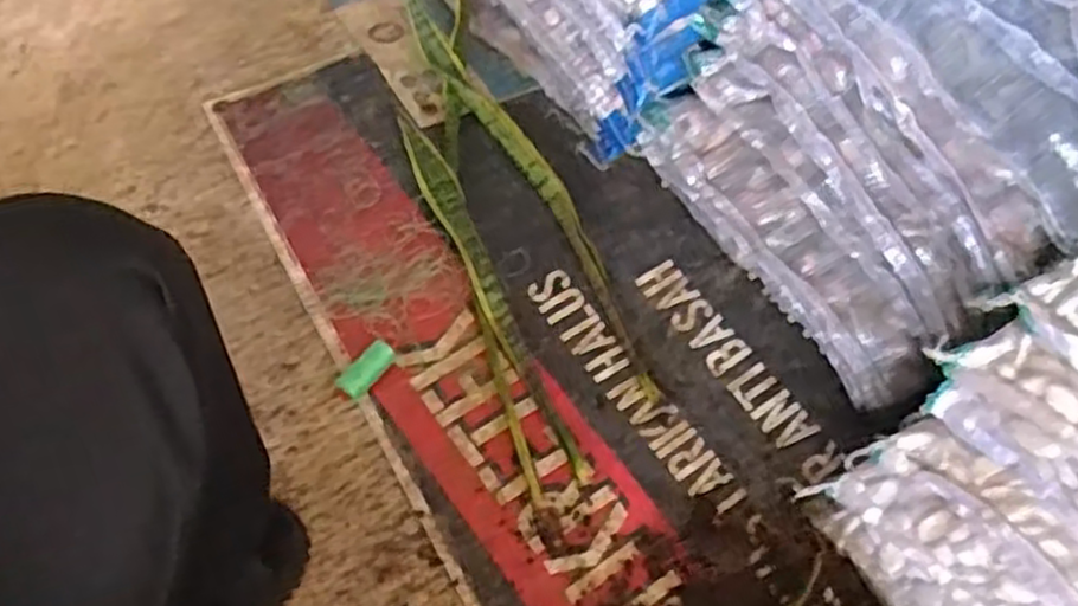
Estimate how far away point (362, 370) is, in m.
0.72
